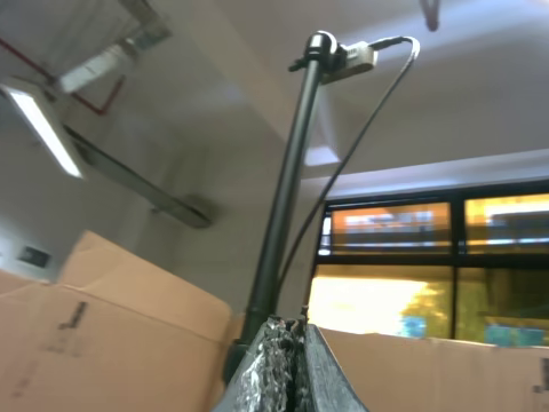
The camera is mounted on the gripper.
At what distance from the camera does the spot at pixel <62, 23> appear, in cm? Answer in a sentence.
Measured from the camera, the spot at pixel <62, 23> is 294 centimetres away.
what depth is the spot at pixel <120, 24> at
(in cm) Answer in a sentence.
The distance between the lens and the spot at pixel <120, 24> is 293 centimetres.
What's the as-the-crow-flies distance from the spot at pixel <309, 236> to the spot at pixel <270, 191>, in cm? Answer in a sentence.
The segment joining the spot at pixel <309, 236> and the spot at pixel <270, 191> has a length of 61 centimetres.
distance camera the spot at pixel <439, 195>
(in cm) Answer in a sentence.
From the viewpoint of this photo, the spot at pixel <439, 195> is 315 centimetres away.
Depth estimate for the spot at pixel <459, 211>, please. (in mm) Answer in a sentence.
The estimated depth of the spot at pixel <459, 211> from the camera is 2994 millimetres.
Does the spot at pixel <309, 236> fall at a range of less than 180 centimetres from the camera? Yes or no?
No.
